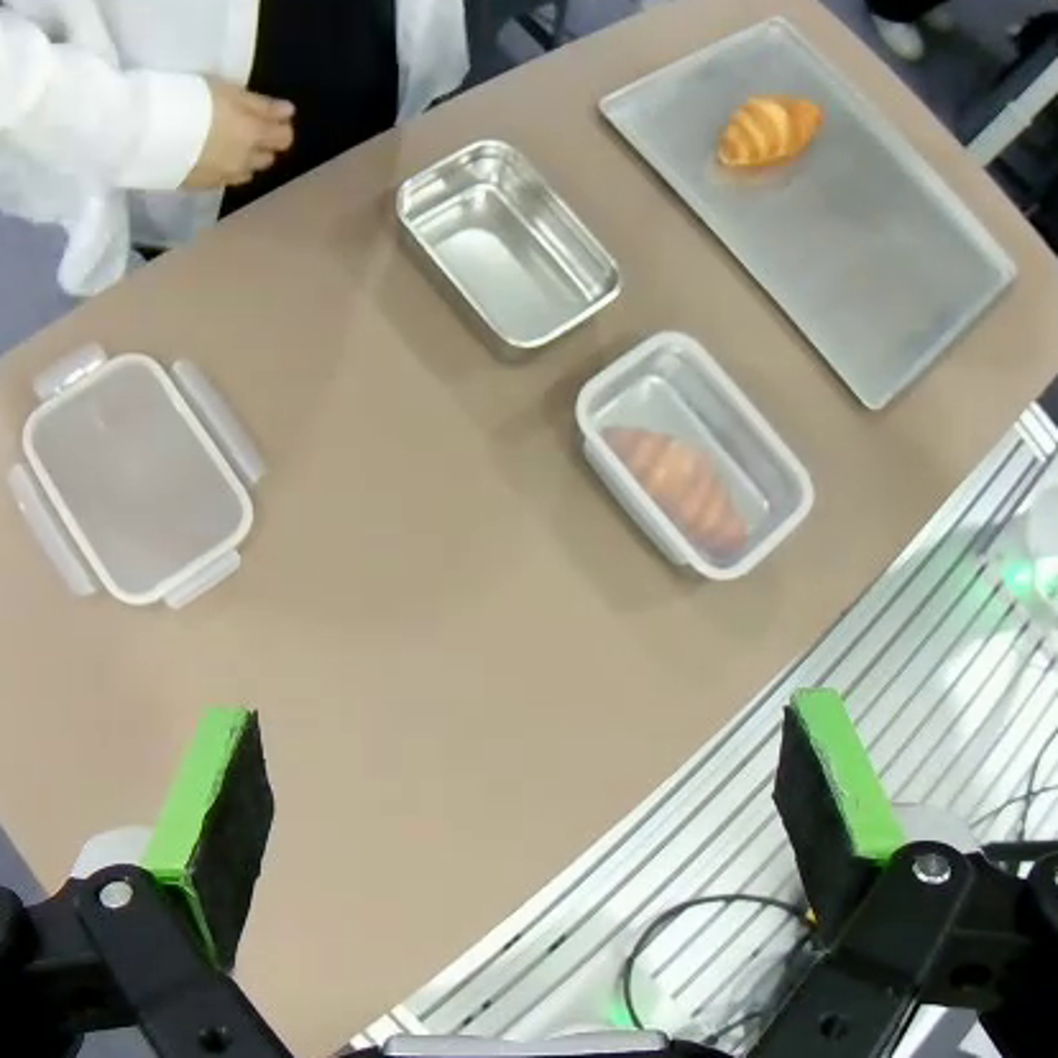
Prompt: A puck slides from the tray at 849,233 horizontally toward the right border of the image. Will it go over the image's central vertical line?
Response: no

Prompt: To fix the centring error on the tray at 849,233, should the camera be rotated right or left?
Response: right

